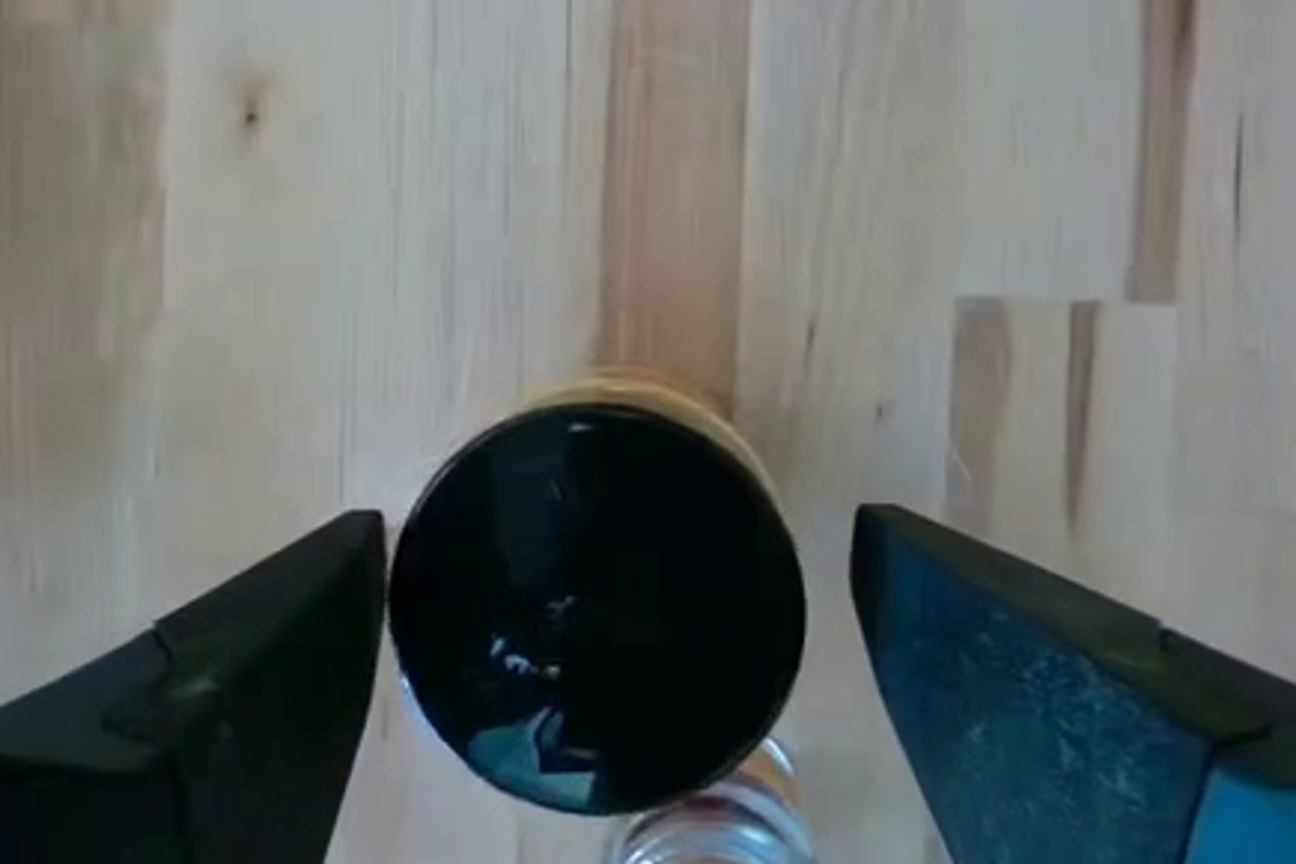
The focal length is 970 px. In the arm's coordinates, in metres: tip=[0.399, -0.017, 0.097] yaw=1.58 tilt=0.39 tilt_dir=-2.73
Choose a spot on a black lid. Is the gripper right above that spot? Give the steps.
Black lid: pixel (597, 606)
Spot straight below the gripper: (616, 545)
Error right in the picture ~ -0.002 m
Error up in the picture ~ -0.007 m
Picture right, in the arm's axes = (cos(yaw), sin(yaw)) = (cos(1.58), sin(1.58)) = (-0.009, 1.000)
Picture up, in the arm's axes = (-sin(yaw), cos(yaw)) = (-1.000, -0.009)
Move = error right * picture right + error up * picture up = -0.002 * (-0.009, 1.000) + (-0.007) * (-1.000, -0.009) = (0.007, -0.002) m
Target = tip + move = (0.399, -0.017) + (0.007, -0.002) = (0.406, -0.019) m
Distance to move = sqrt(0.007**2 + (-0.002)**2) = 0.007 m
Lined up (within 0.02 m)? 0.007 < 0.02, so yes
